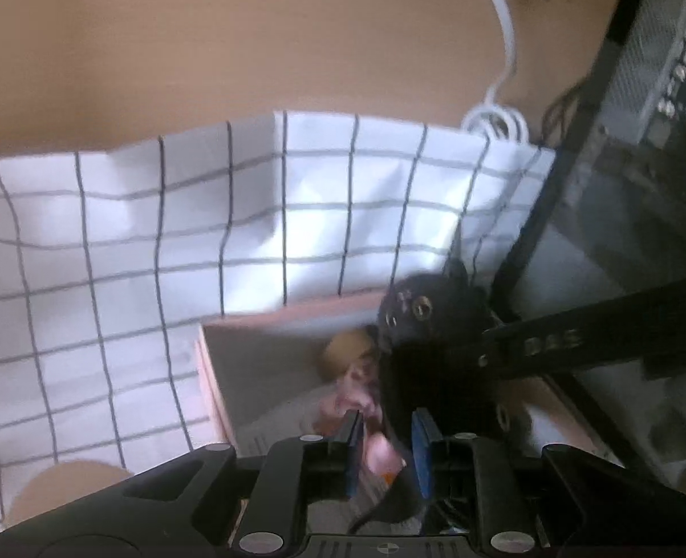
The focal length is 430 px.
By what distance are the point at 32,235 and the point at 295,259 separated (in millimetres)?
177

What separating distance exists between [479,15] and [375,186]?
14.8 centimetres

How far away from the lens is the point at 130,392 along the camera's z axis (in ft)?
0.79

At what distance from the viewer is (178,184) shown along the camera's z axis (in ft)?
0.70

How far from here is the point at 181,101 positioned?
0.703 feet

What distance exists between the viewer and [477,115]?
28.2 cm

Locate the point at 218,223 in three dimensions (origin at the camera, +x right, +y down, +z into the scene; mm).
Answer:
(-77, -35, 254)

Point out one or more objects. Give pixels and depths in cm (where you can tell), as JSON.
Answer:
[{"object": "pink soft toy", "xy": [378, 449]}, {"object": "box", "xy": [213, 372], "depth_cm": 22.2}, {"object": "plush", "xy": [431, 310]}, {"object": "white cable", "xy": [507, 36]}]

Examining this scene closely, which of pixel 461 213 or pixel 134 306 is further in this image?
pixel 461 213

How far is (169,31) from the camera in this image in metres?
0.18

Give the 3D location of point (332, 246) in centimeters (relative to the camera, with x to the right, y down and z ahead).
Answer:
(-0.8, -2.3, 30.3)

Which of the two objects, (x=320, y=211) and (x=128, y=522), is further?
(x=320, y=211)

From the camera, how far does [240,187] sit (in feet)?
0.82

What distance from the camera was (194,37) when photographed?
0.19m

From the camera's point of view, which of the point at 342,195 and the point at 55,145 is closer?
the point at 55,145

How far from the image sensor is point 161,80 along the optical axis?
0.660 ft

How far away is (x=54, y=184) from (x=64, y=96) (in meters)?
0.05

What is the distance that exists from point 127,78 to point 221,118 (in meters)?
0.06
